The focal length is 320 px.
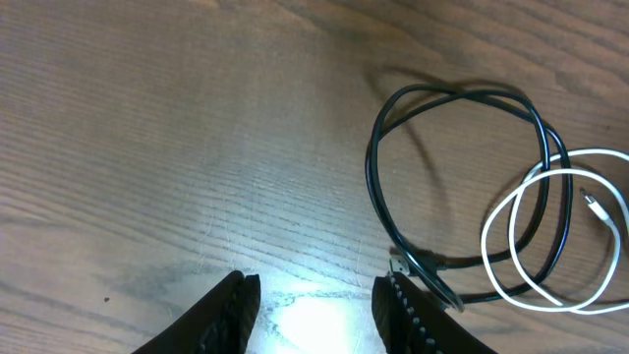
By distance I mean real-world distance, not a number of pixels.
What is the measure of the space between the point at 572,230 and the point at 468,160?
3.86 inches

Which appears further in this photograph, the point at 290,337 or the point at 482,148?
the point at 290,337

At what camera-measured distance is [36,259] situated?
0.248 m

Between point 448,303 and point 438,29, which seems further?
point 448,303

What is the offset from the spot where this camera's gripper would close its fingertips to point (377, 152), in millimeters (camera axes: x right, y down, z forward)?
(45, -52, 136)

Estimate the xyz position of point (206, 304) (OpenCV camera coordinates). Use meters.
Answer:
(-0.025, 0.029, 0.072)

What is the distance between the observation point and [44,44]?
22.3 centimetres

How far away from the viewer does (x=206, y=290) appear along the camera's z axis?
0.821 feet

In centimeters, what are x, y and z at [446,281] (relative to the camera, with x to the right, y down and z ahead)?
(10.0, 8.1, 24.6)

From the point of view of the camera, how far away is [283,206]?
0.782 ft

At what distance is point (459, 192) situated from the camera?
23.5 cm

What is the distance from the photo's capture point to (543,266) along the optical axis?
24.3cm

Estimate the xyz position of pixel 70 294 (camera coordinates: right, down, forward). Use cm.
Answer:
(-19.7, 9.3, 25.2)

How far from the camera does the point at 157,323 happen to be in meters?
0.255

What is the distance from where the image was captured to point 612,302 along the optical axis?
247 mm

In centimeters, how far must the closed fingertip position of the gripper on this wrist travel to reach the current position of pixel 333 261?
15.3

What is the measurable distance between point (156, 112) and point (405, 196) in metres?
0.191

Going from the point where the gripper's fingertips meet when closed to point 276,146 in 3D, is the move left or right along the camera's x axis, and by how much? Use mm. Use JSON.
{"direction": "left", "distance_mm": 28}

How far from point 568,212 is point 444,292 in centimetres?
10.8

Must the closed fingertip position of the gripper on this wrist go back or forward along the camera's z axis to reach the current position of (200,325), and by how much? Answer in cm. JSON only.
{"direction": "back", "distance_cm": 3.1}

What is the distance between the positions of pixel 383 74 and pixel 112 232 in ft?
0.771

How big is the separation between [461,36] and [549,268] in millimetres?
185

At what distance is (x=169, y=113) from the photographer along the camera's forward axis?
0.229 m

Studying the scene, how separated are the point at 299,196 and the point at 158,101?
0.122 meters
